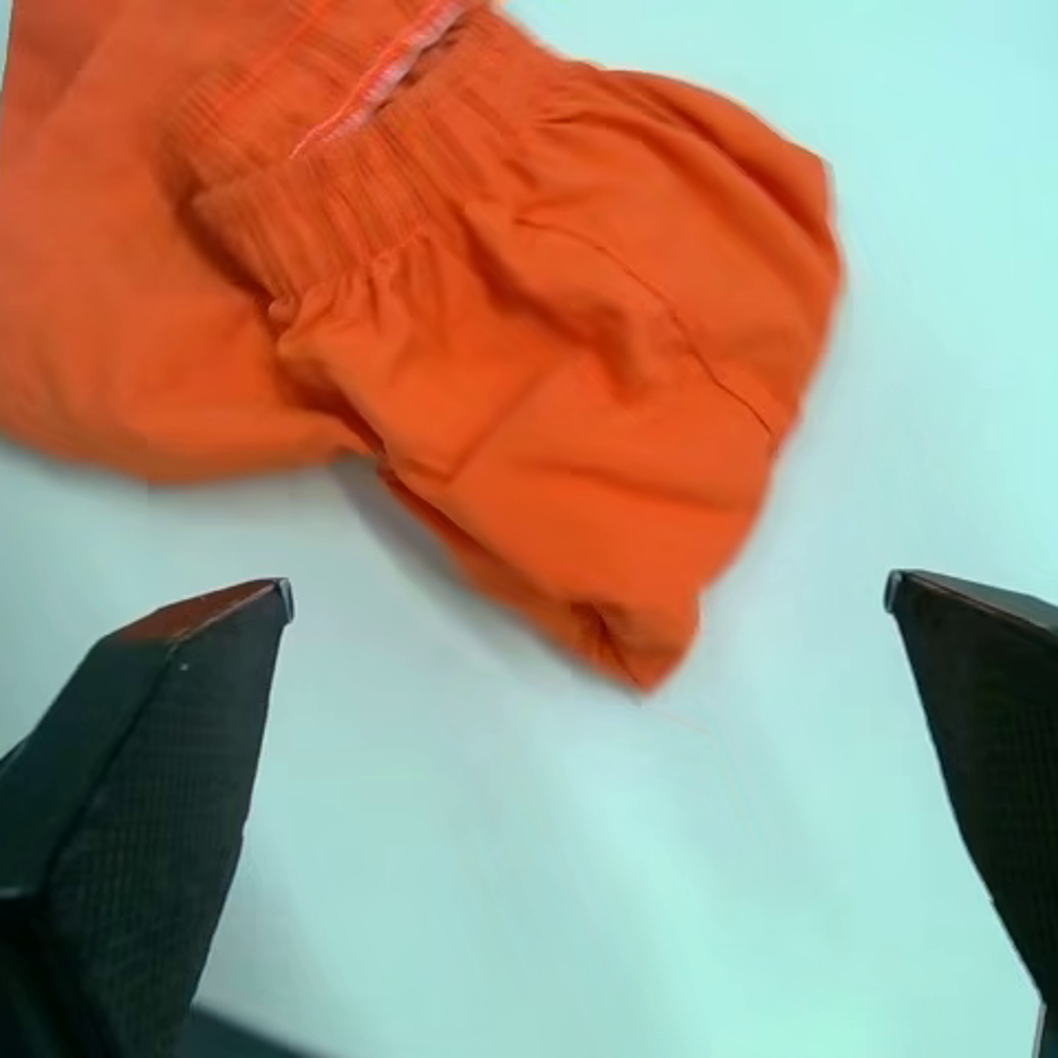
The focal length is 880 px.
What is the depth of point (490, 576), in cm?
22.1
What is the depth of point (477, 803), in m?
0.208
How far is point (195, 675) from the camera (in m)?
0.077
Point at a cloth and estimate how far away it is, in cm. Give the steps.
Pixel: (470, 258)
Endpoints: (17, 130), (786, 433)
Span in pixels = √((786 - 17)² + (433 - 130)²) = 827 px
True span ≈ 23.7 cm
Depth = focal length · true span / span in pixels = 880 · 23.7 / 827 = 25.2 cm
